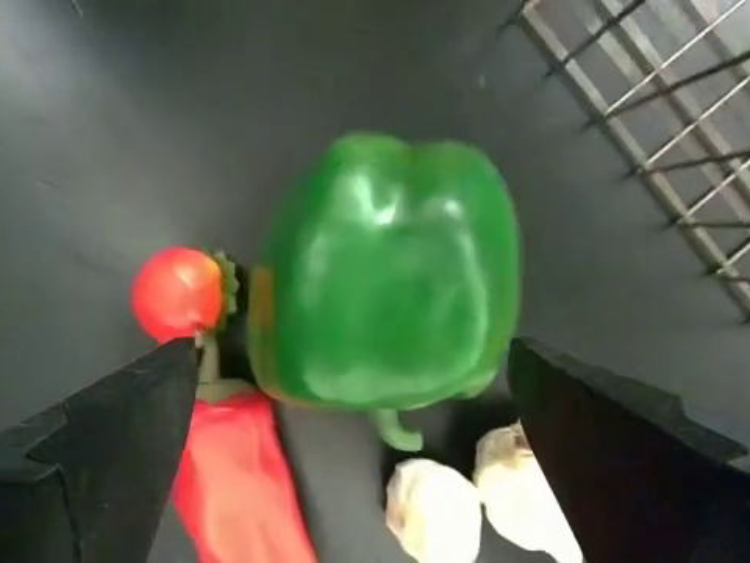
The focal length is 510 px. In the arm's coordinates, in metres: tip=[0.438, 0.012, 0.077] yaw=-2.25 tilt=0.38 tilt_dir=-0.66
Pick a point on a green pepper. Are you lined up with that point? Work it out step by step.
Green pepper: at (385, 304)
Where the gripper would land: (362, 357)
Gap right in the picture: about 0.004 m
Gap up in the picture: about 0.012 m
Picture right, in the arm's axes = (cos(yaw), sin(yaw)) = (cos(-2.25), sin(-2.25)) = (-0.628, -0.778)
Picture up, in the arm's axes = (-sin(yaw), cos(yaw)) = (0.778, -0.628)
Move = gap right * picture right + gap up * picture up = 0.004 * (-0.628, -0.778) + 0.012 * (0.778, -0.628) = (0.007, -0.011) m
New position = tip + move = (0.438, 0.012) + (0.007, -0.011) = (0.445, 0.001) m
Length of the move = sqrt(0.007^2 + (-0.011)^2) = 0.013 m
Lined up (within 0.02 m)? 0.013 < 0.02, so yes
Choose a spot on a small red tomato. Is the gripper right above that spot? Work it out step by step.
Small red tomato: at (180, 279)
Where the gripper would land: (362, 357)
Gap right in the picture: about -0.055 m
Gap up in the picture: about 0.019 m
Picture right, in the arm's axes = (cos(yaw), sin(yaw)) = (cos(-2.25), sin(-2.25)) = (-0.628, -0.778)
Picture up, in the arm's axes = (-sin(yaw), cos(yaw)) = (0.778, -0.628)
Move = gap right * picture right + gap up * picture up = -0.055 * (-0.628, -0.778) + 0.019 * (0.778, -0.628) = (0.049, 0.031) m
New position = tip + move = (0.438, 0.012) + (0.049, 0.031) = (0.487, 0.043) m
Length of the move = sqrt(0.049^2 + 0.031^2) = 0.058 m
Lined up (within 0.02 m)? 0.058 >= 0.02, so no
